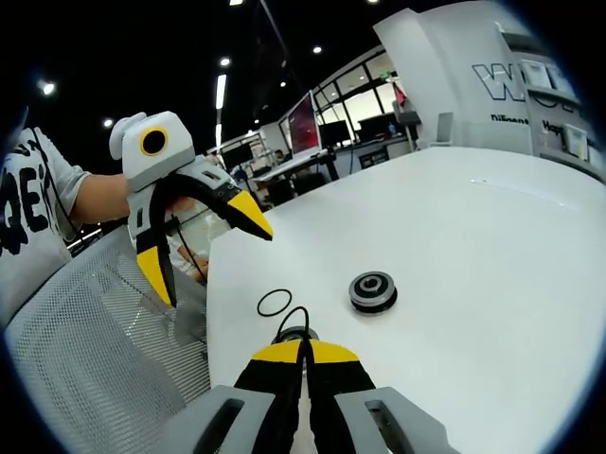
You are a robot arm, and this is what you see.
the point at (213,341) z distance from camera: 18.9 cm.
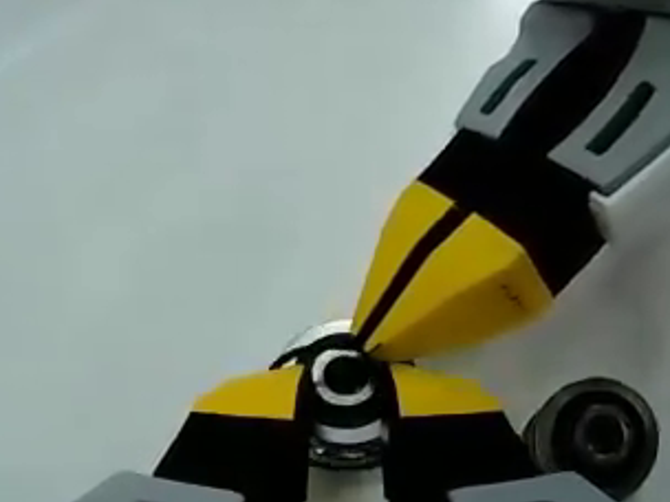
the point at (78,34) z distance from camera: 35.9 cm.
